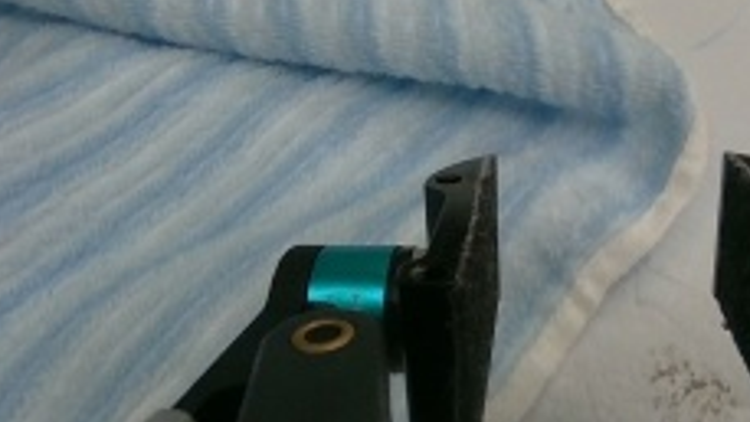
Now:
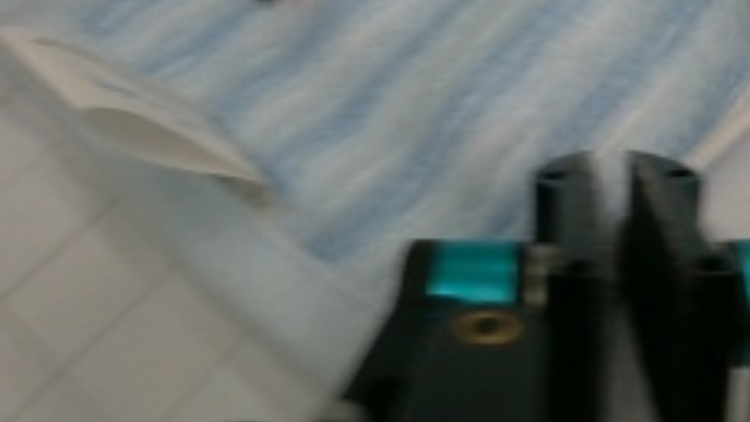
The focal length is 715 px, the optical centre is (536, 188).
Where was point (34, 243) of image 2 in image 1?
out of view
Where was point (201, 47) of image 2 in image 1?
out of view
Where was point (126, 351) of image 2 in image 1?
out of view
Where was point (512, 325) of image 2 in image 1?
on the gripper
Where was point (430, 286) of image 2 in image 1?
on the gripper
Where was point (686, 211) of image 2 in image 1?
on the gripper
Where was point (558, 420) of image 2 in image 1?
on the gripper
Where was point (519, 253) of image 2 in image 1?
on the gripper
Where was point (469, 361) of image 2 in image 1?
on the gripper
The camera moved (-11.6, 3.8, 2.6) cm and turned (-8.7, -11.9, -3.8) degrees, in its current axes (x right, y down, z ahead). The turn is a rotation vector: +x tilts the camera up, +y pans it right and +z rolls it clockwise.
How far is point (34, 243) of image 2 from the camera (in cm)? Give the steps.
In image 1: out of view, so can't triangulate
Depth ≈ 12.2 cm
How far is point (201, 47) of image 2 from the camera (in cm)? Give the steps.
In image 1: out of view, so can't triangulate
Depth ≈ 14.1 cm
